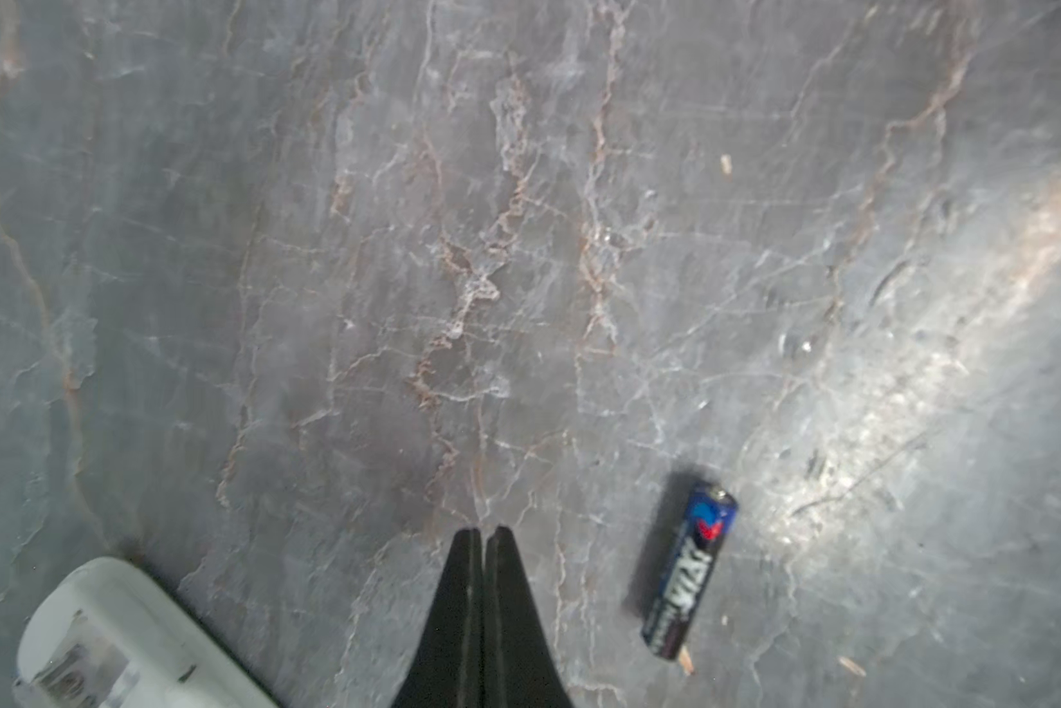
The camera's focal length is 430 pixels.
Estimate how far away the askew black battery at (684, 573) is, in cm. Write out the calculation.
True size ≈ 4.7 cm
Edges: (653, 652), (720, 487)
Apparent size = √((720 - 653)² + (652 - 487)²) = 178 px
Distance from the camera = focal length × true size / apparent size = 430 × 4.7 / 178 = 11.4 cm
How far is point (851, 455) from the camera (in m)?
0.10
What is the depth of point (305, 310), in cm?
12.7
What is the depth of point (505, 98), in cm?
10.8
